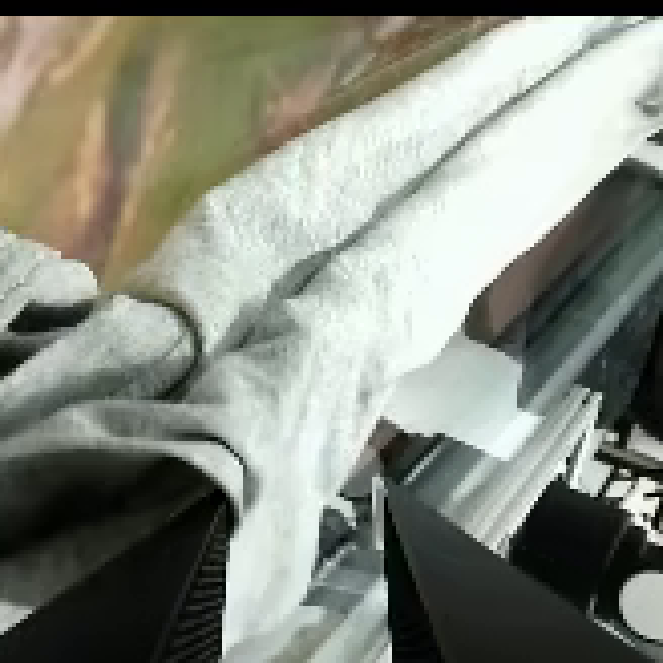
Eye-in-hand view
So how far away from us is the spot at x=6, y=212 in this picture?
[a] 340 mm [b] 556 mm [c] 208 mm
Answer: [c] 208 mm
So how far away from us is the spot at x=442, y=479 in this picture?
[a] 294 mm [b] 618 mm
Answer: [b] 618 mm
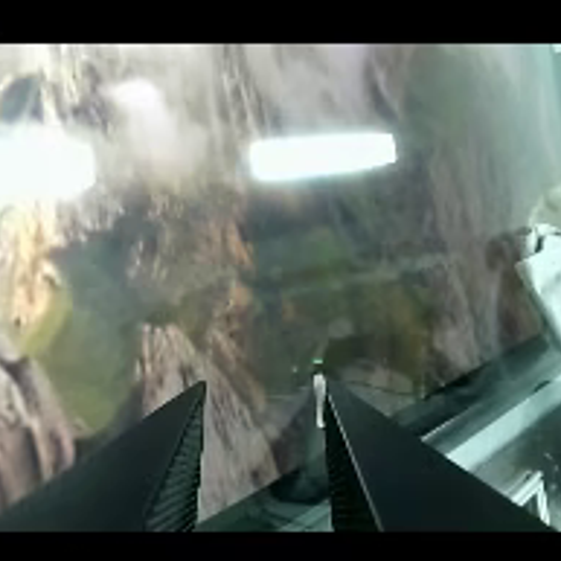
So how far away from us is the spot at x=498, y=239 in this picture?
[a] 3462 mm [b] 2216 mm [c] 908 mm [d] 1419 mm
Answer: [c] 908 mm
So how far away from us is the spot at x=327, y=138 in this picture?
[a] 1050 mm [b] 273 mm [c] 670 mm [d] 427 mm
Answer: [c] 670 mm
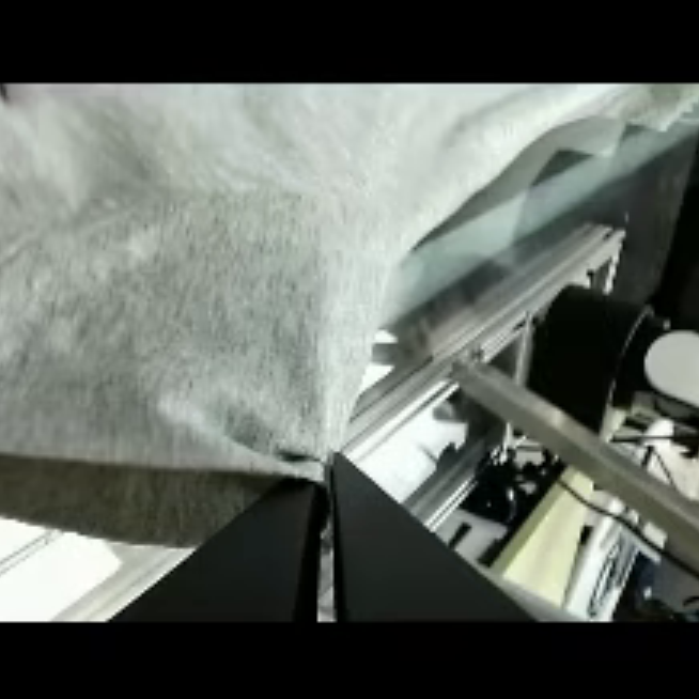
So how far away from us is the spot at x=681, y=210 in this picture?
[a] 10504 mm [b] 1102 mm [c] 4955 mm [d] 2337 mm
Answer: [b] 1102 mm
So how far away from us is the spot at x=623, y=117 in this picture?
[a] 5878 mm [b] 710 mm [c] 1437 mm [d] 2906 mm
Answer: [b] 710 mm
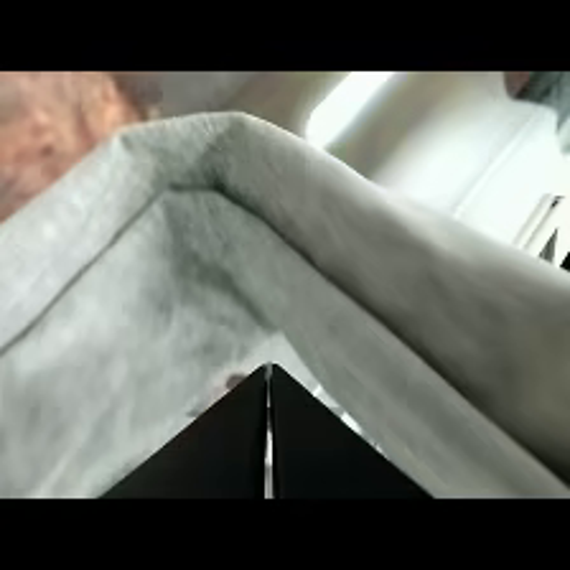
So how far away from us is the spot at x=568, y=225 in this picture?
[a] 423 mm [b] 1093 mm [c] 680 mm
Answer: [c] 680 mm
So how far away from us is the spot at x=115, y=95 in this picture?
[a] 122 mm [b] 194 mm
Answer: [b] 194 mm
